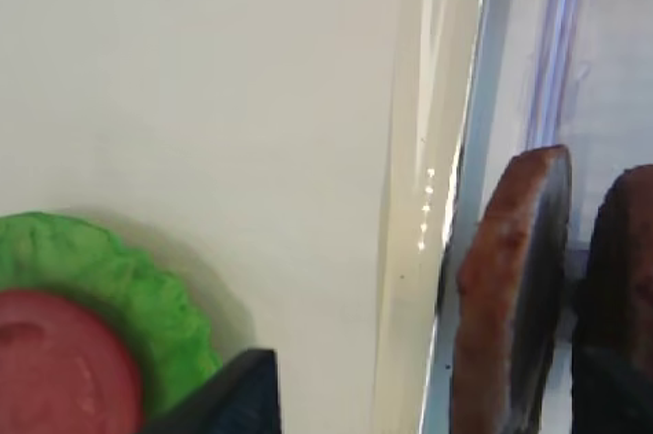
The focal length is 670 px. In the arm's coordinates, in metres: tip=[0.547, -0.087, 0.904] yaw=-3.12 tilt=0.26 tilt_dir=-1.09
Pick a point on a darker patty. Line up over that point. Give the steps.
Darker patty: pixel (650, 283)
Where the gripper would land: (438, 350)
Offset right in the picture: about 0.044 m
Offset up in the picture: about 0.016 m
Picture right, in the arm's axes = (cos(yaw), sin(yaw)) = (cos(-3.12), sin(-3.12)) = (-1.000, -0.022)
Picture up, in the arm's axes = (-sin(yaw), cos(yaw)) = (0.022, -1.000)
Move = offset right * picture right + offset up * picture up = 0.044 * (-1.000, -0.022) + 0.016 * (0.022, -1.000) = (-0.044, -0.017) m
Target = tip + move = (0.547, -0.087) + (-0.044, -0.017) = (0.503, -0.104) m
Length of the move = sqrt((-0.044)^2 + (-0.017)^2) = 0.047 m
Already lined up (within 0.02 m)? 0.047 >= 0.02, so no
